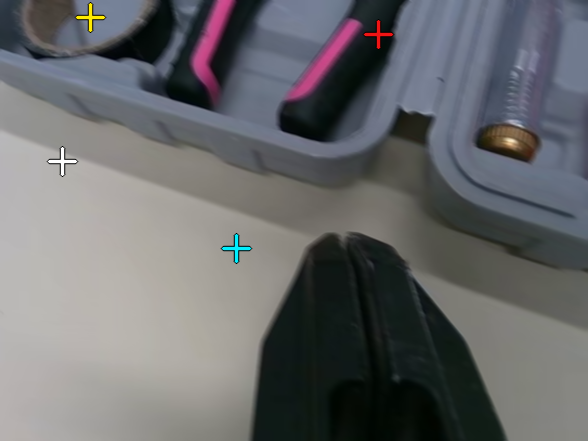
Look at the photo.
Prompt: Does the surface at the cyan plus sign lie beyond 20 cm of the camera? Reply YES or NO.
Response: NO

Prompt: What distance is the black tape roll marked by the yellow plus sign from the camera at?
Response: 11.7 cm

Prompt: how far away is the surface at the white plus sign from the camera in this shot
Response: 11.4 cm

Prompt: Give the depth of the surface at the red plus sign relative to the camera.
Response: 10.4 cm

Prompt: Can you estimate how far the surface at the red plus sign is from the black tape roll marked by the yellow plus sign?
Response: 7.9 cm

